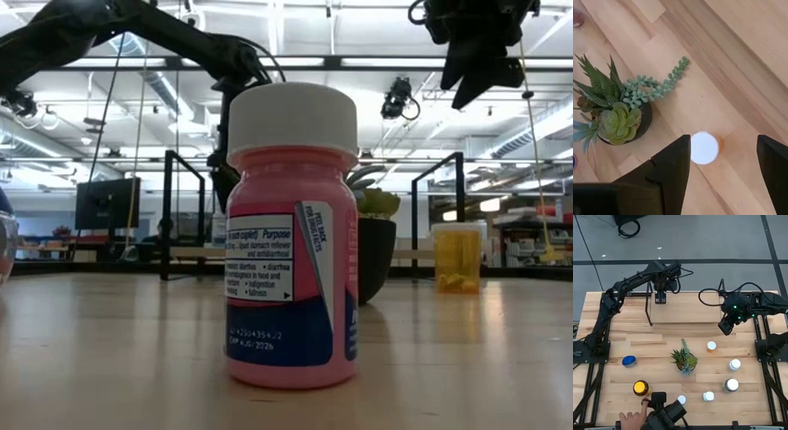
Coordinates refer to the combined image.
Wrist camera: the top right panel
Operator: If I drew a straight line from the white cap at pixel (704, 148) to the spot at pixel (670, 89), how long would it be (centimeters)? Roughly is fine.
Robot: approx. 14 centimeters
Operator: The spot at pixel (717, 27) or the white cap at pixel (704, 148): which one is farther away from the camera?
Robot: the spot at pixel (717, 27)
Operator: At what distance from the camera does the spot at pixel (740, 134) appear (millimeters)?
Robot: approx. 314 millimeters
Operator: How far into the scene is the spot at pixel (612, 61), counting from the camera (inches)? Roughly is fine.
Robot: approx. 13 inches
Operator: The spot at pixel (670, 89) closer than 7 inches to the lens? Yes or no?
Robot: no
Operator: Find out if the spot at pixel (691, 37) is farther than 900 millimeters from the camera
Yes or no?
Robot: no
